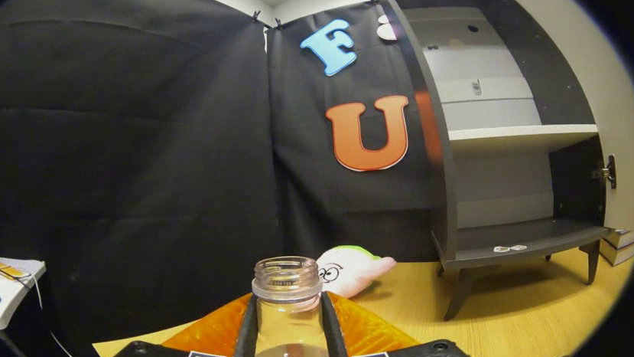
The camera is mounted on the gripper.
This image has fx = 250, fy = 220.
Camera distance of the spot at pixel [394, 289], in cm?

Looks like 48.3 cm.

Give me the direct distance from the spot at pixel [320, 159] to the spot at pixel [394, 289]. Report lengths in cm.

Looks like 57.2 cm.

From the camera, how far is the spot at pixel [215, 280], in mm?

About 702 mm from the camera.

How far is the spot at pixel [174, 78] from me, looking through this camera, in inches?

Estimated at 26.0 in.

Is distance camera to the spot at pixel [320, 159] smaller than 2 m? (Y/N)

Y.

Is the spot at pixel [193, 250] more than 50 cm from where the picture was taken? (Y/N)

Y.

